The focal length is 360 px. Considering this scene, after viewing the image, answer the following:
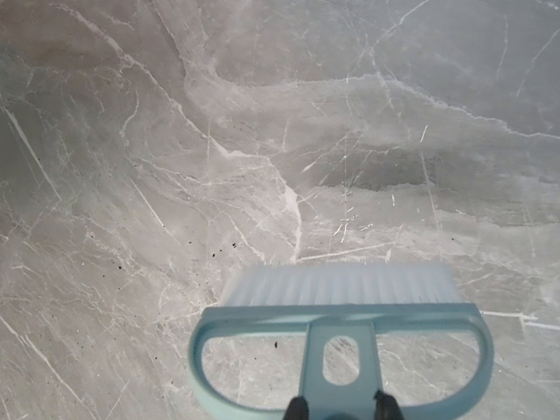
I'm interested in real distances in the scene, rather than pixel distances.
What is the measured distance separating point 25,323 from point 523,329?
15.94 inches

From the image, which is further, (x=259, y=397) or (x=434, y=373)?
(x=259, y=397)

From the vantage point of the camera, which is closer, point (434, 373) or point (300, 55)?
point (434, 373)

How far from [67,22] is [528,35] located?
1.408 feet

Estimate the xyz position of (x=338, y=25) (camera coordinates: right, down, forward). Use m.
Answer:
(0.047, -0.134, 0.277)

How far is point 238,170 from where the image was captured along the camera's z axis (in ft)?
0.970

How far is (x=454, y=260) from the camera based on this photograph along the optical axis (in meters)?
0.216

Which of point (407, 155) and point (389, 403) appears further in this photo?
point (407, 155)

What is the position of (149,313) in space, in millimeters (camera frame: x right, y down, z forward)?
(-100, 77, 312)

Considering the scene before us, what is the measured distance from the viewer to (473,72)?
0.227 metres

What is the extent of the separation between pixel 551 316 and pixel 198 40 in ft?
1.094

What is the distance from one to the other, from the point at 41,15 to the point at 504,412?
1.769ft

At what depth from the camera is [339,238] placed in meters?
0.252

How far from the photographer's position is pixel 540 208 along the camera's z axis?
0.198 metres

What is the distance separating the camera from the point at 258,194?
0.285m

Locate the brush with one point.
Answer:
(341, 326)

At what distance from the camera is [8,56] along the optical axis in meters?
0.443

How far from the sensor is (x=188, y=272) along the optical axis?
0.302m
